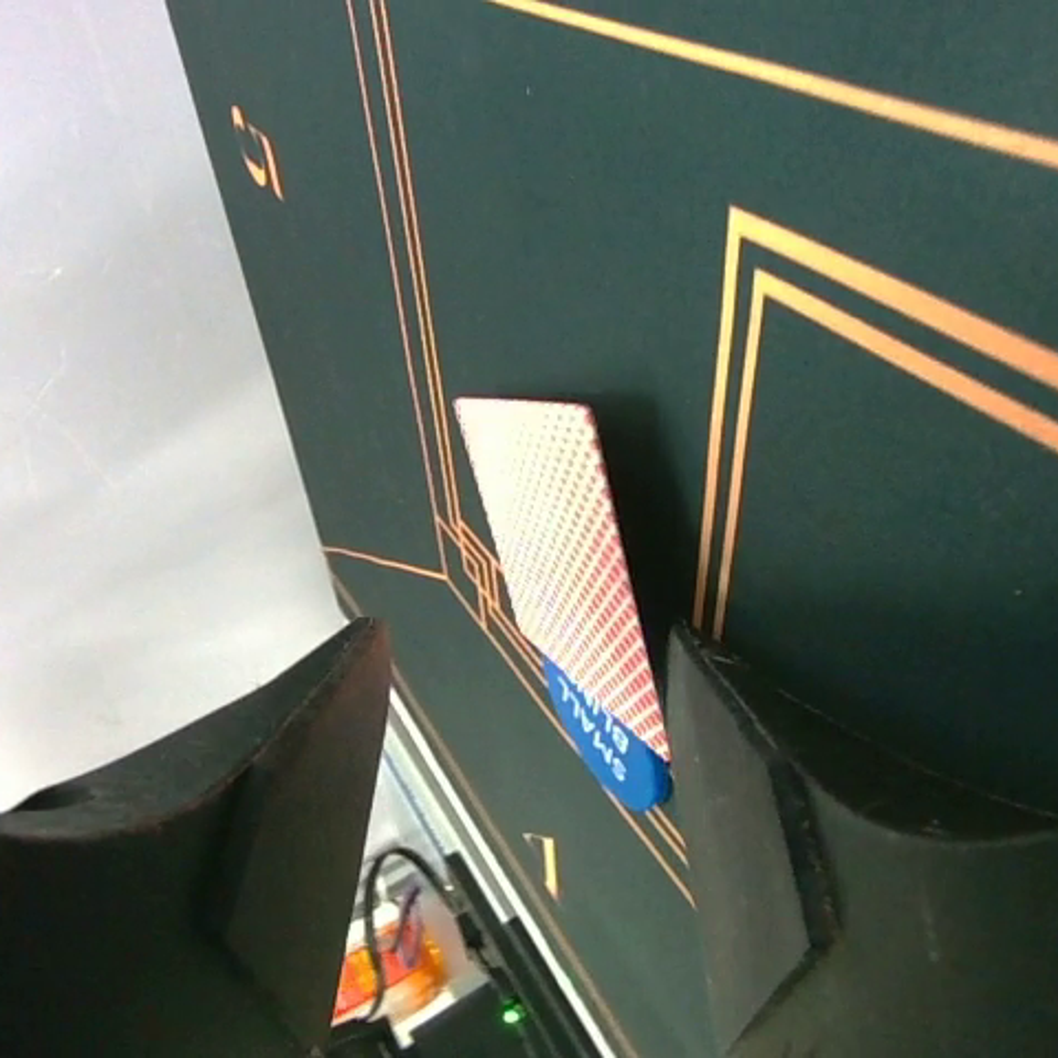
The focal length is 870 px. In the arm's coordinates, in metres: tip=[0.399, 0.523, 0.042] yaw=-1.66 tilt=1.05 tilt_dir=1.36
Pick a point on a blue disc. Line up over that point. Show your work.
Blue disc: at (616, 754)
Where the gripper would land: (621, 593)
Error right in the picture ≈ -0.002 m
Error up in the picture ≈ -0.060 m
Picture right, in the arm's axes = (cos(yaw), sin(yaw)) = (cos(-1.66), sin(-1.66)) = (-0.089, -0.996)
Picture up, in the arm's axes = (-sin(yaw), cos(yaw)) = (0.996, -0.089)
Move = error right · picture right + error up · picture up = -0.002 · (-0.089, -0.996) + (-0.060) · (0.996, -0.089) = (-0.060, 0.007) m
Goal = tip + move = (0.399, 0.523) + (-0.060, 0.007) = (0.339, 0.530) m
Length of the move = √((-0.060)² + 0.007²) = 0.060 m
Lined up already (within 0.02 m)? 0.060 ≥ 0.02, so no
